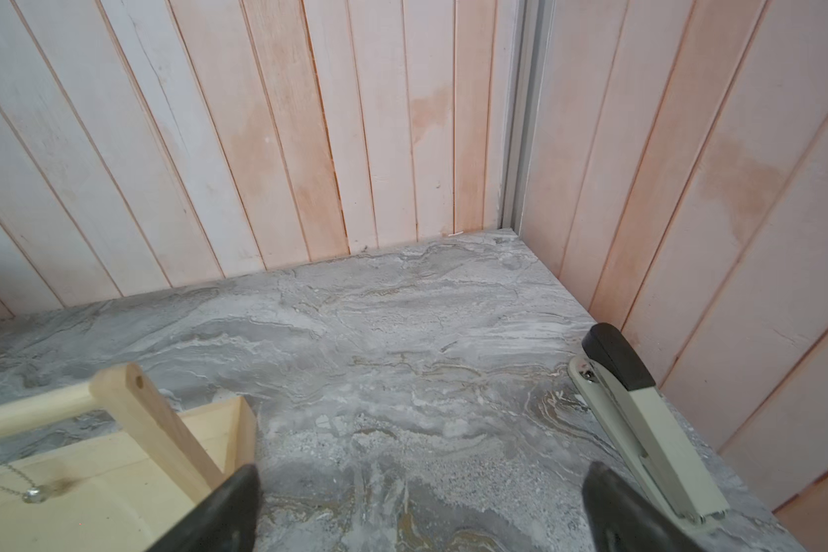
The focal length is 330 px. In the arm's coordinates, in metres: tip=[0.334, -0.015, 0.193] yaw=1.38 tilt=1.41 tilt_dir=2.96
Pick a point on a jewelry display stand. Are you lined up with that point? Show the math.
Jewelry display stand: at (125, 482)
Where the gripper would land, going straight down: below the picture
Gap right in the picture ≈ -0.273 m
Gap up in the picture ≈ 0.093 m
Picture right, in the arm's axes = (cos(yaw), sin(yaw)) = (cos(1.38), sin(1.38)) = (0.190, 0.982)
Picture up, in the arm's axes = (-sin(yaw), cos(yaw)) = (-0.982, 0.190)
Move = gap right × picture right + gap up × picture up = -0.273 × (0.190, 0.982) + 0.093 × (-0.982, 0.190) = (-0.143, -0.250) m
Goal = tip + move = (0.334, -0.015) + (-0.143, -0.250) = (0.191, -0.265) m
Distance to move = √((-0.143)² + (-0.250)²) = 0.288 m
Lined up (within 0.02 m)? 0.288 ≥ 0.02, so no
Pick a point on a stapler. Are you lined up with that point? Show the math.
Stapler: at (611, 377)
Where the gripper would land, going straight down: below the picture
Gap right in the picture ≈ 0.151 m
Gap up in the picture ≈ 0.148 m
Picture right, in the arm's axes = (cos(yaw), sin(yaw)) = (cos(1.38), sin(1.38)) = (0.190, 0.982)
Picture up, in the arm's axes = (-sin(yaw), cos(yaw)) = (-0.982, 0.190)
Move = gap right × picture right + gap up × picture up = 0.151 × (0.190, 0.982) + 0.148 × (-0.982, 0.190) = (-0.117, 0.176) m
Goal = tip + move = (0.334, -0.015) + (-0.117, 0.176) = (0.217, 0.161) m
Distance to move = √((-0.117)² + 0.176²) = 0.211 m
Lined up (within 0.02 m)? 0.211 ≥ 0.02, so no
